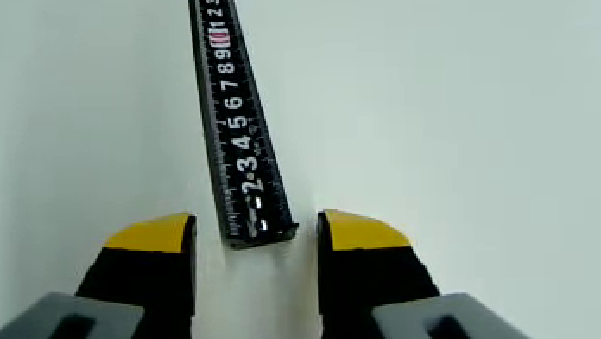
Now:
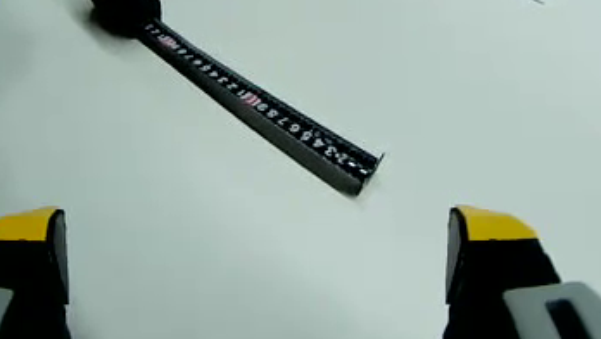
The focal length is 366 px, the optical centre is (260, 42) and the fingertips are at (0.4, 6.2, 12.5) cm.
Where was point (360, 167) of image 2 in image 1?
[262, 218]
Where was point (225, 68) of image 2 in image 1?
out of view
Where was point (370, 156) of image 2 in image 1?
[286, 213]
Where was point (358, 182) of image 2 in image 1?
[239, 232]
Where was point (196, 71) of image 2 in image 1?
out of view
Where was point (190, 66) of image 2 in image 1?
out of view
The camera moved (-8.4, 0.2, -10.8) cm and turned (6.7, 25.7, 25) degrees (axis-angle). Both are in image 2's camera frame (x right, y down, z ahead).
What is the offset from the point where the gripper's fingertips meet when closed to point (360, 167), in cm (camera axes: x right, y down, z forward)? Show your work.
Match in image 1: (262, 218)
Lens distortion: large, but it has little effect on this depth
Corrected for the turn = (262, 218) rotated by (-6.7, -25.7, -25) degrees = (185, 303)
Disparity in x = 185 - 360 = -175 px
Pixels from centre = 185 - 260 = -75 px
Depth = (focal length · move right - pixels from centre · move ahead) / disparity = (366 · (-8.4) - (-75) · (-10.8)) / (-175) = (-3074.4 - 810) / (-175) = -3884.4 / (-175) = 22.2 cm
Right of the camera ≈ 6.5 cm
Down from the camera ≈ 8.2 cm
Offset = (right, down, depth) - fingertips = (6.5, 8.2, 22.2) - (0.4, 6.2, 12.5) = (6.1, 2.0, 9.7) cm
If I closed now, would that point be between the fingertips? no
